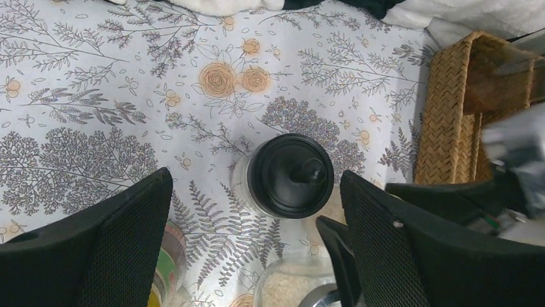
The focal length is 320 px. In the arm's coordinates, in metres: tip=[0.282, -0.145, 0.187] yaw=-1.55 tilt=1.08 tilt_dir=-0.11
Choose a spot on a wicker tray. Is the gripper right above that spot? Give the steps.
Wicker tray: at (451, 158)
Spot straight below the gripper: (216, 188)
Error right in the image ≈ 0.231 m
Error up in the image ≈ 0.030 m
Image right, in the arm's axes = (cos(yaw), sin(yaw)) = (cos(-1.55), sin(-1.55)) = (0.021, -1.000)
Image up, in the arm's axes = (-sin(yaw), cos(yaw)) = (1.000, 0.021)
Move = error right × image right + error up × image up = 0.231 × (0.021, -1.000) + 0.030 × (1.000, 0.021) = (0.035, -0.230) m
Goal = tip + move = (0.282, -0.145) + (0.035, -0.230) = (0.317, -0.375) m
Length of the move = √(0.035² + (-0.230)²) = 0.233 m
Lined up (within 0.02 m)? 0.233 ≥ 0.02, so no
